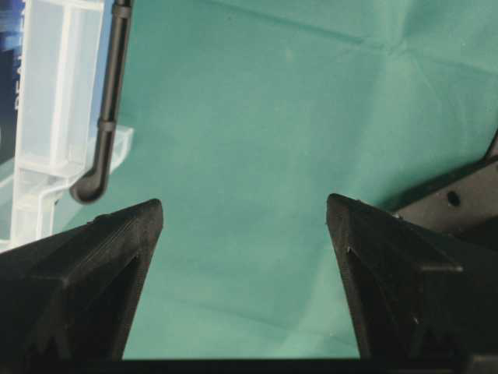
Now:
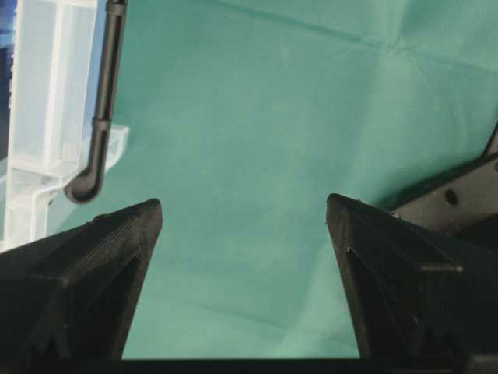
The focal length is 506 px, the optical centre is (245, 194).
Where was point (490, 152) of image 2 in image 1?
[492, 154]
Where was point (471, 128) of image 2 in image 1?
[473, 130]
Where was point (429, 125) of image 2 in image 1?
[432, 126]
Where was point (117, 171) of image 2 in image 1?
[122, 171]
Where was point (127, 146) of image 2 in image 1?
[131, 147]
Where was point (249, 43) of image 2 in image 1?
[252, 44]
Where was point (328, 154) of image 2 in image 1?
[331, 155]
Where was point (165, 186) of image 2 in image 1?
[168, 187]
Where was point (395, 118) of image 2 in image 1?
[397, 119]
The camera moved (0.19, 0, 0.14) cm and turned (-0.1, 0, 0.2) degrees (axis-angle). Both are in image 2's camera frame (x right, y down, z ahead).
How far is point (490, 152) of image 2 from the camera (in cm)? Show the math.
Match in image 1: (492, 154)
Lens distortion: small
With the camera's turn undone = (492, 154) rotated by (0.1, 0, -0.2) degrees = (492, 152)
Disparity in x = 492 - 490 = 2 px, too small to triangulate
Estimated depth ~ 35.1 cm
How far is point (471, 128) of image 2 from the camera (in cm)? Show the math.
Match in image 1: (473, 130)
Lens distortion: small
With the camera's turn undone = (473, 130) rotated by (0.1, 0, -0.2) degrees = (473, 128)
Disparity in x = 473 - 471 = 2 px, too small to triangulate
Estimated depth ~ 34.9 cm
